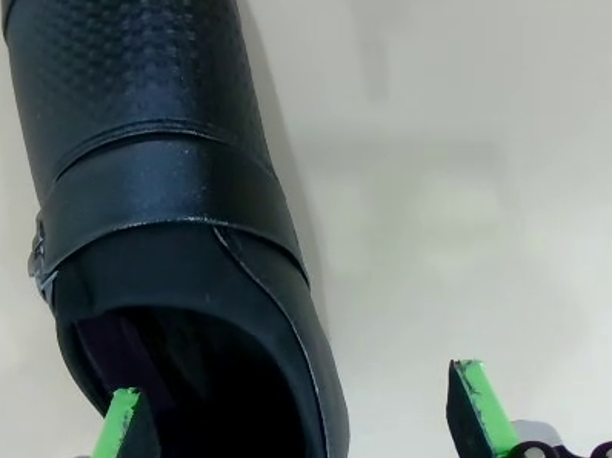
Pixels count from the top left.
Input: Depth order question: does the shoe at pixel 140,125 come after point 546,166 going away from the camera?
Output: No.
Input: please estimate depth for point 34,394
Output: 25.7 centimeters.
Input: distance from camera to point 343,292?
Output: 23.5 centimeters.
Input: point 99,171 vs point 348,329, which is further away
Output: Point 348,329.
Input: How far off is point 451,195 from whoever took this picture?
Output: 22.2 centimeters.
